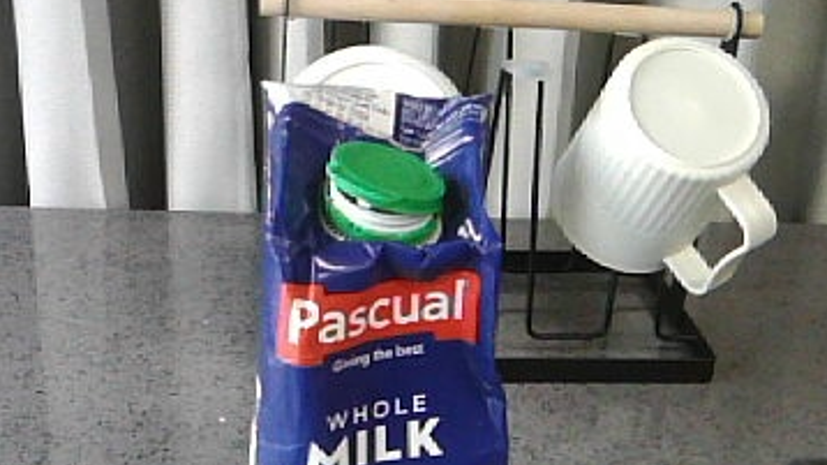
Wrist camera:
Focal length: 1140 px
[request] Does the width of the cup at column 668, row 142 exceed 2 inches? True or false?
[reply] true
[request] How far away does the cup at column 668, row 142 sit from the point where this was shot in inches?
[reply] 19.6 inches
